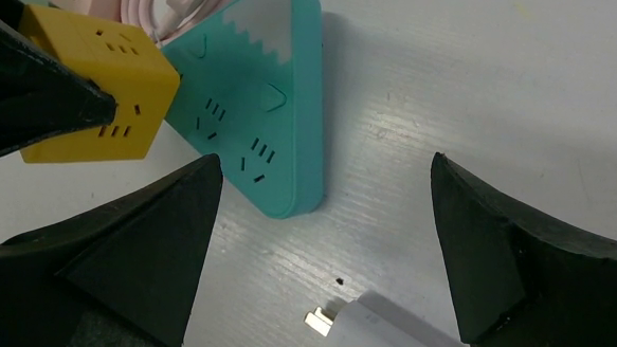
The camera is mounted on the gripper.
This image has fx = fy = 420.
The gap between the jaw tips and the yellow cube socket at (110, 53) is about 128mm.
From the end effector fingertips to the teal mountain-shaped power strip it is 100mm.
